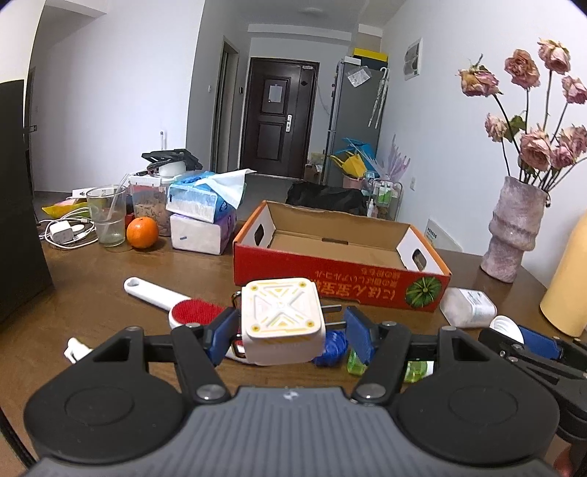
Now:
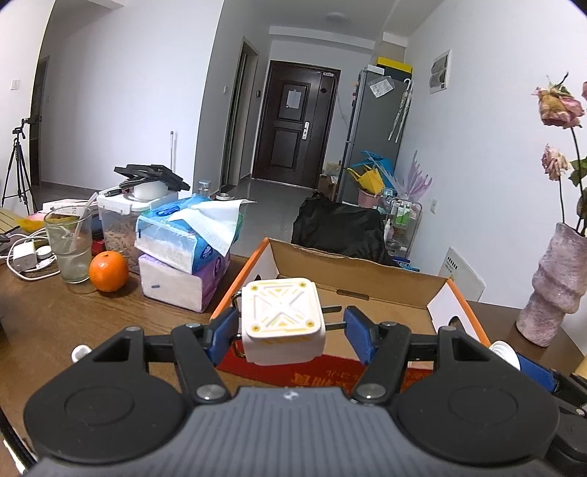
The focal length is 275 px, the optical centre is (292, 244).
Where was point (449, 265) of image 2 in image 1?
[430, 235]
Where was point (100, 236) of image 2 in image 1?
[130, 209]
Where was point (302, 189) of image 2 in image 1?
[288, 180]
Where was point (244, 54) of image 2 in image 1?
[225, 53]
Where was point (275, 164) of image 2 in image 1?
[261, 157]
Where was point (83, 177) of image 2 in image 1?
[78, 183]
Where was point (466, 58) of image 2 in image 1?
[435, 45]
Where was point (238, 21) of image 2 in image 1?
[218, 23]
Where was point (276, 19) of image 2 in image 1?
[254, 17]
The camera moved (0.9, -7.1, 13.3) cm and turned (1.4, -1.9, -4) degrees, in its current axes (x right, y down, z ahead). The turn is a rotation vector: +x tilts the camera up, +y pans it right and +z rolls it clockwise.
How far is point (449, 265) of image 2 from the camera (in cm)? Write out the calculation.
In image 1: (430, 235)
Lens distortion: too large to triangulate
Depth ~ 127.3 cm
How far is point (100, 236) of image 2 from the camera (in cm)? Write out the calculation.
In image 1: (130, 209)
Lens distortion: too large to triangulate
Depth ~ 39.9 cm
